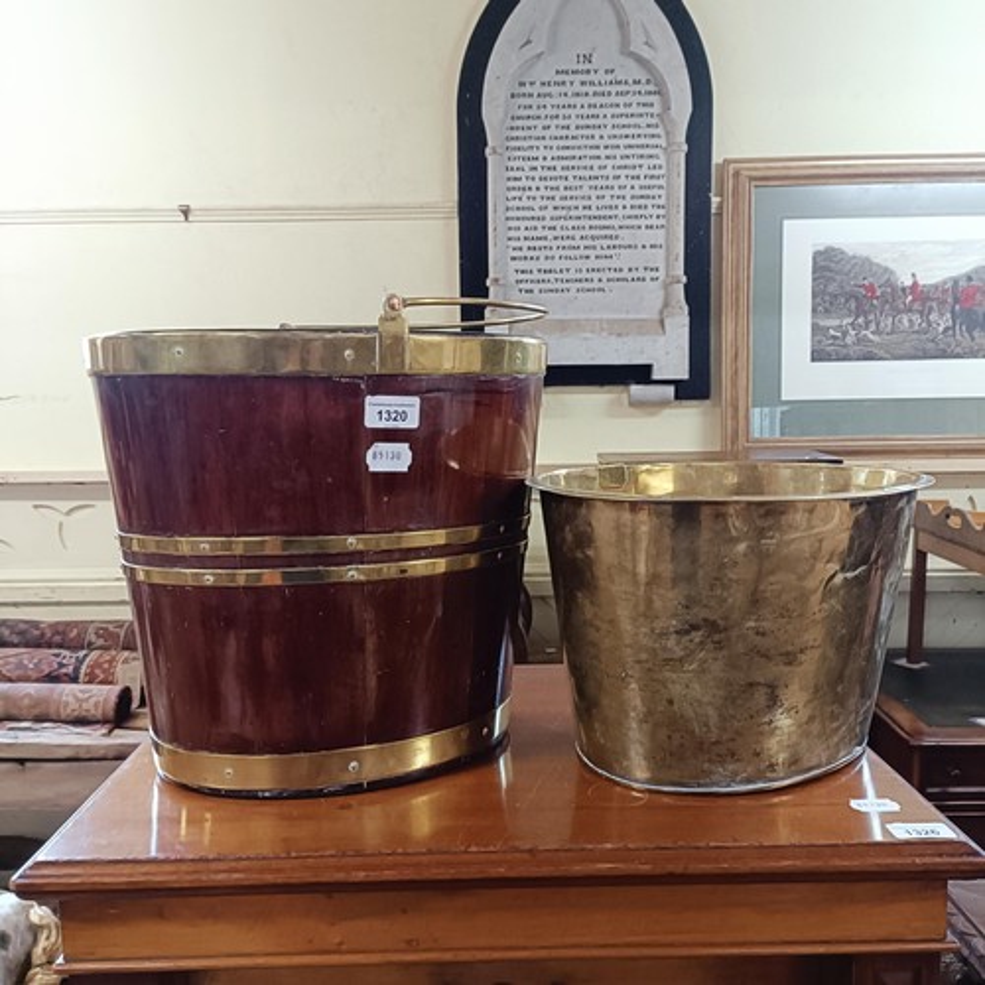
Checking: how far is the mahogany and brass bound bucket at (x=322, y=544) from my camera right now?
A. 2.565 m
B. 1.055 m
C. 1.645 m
B.
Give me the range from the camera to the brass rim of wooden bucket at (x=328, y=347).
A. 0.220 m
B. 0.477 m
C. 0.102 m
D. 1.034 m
D.
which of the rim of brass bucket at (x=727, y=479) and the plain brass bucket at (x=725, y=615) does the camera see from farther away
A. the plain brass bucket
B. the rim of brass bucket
B.
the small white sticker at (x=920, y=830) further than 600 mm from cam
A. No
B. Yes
B.
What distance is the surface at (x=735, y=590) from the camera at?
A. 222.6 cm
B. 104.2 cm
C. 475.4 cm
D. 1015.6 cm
B.
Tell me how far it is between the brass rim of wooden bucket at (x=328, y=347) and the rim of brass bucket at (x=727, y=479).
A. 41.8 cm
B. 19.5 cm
A.
